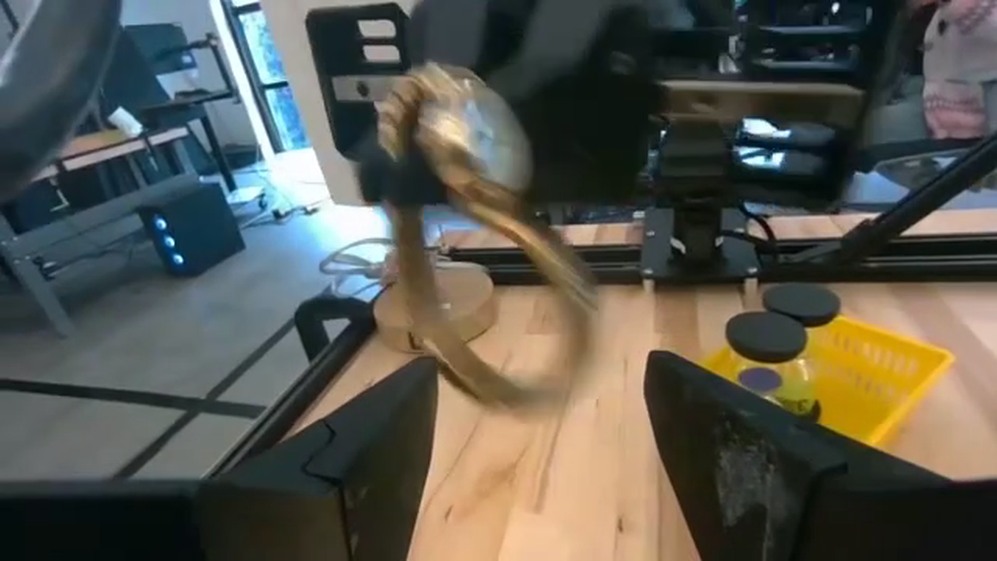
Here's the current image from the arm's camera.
Q1. how far ahead of the gripper tips is the yellow basket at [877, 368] along its axis
Roughly is fine. Reply in plain English.
A1. Around 23 centimetres to go.

Q2. left or right for the yellow basket
Reply in plain English.
A2. For the yellow basket, it's right.

